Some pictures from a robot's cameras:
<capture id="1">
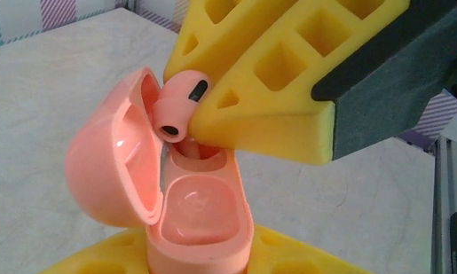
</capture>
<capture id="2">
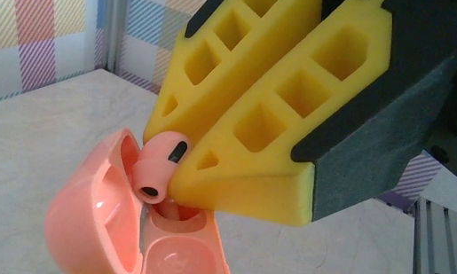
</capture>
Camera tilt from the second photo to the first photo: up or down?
Down.
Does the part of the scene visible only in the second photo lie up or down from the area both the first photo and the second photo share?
Up.
